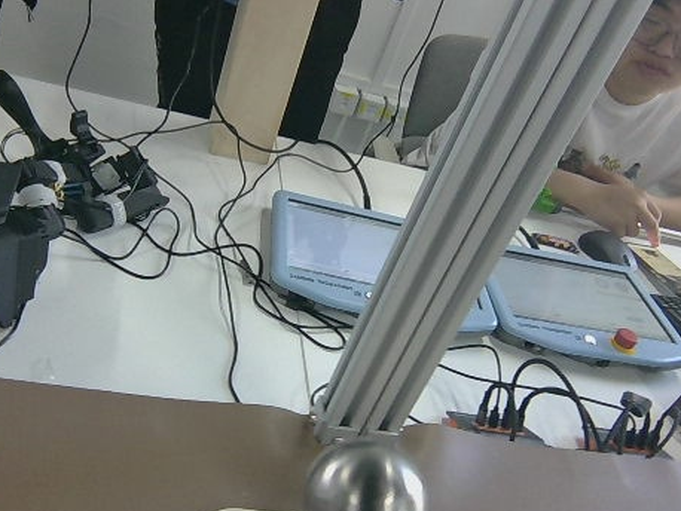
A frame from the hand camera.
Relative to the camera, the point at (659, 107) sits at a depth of 131.7 cm.
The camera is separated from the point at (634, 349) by 94.3 cm.
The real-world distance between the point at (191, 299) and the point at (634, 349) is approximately 59.1 cm.
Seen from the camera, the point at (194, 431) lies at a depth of 51.3 cm.
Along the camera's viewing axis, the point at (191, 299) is 78.9 cm out.
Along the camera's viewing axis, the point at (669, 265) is 125.4 cm out.
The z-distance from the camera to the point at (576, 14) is 35.6 cm.
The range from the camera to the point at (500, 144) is 39.9 cm.
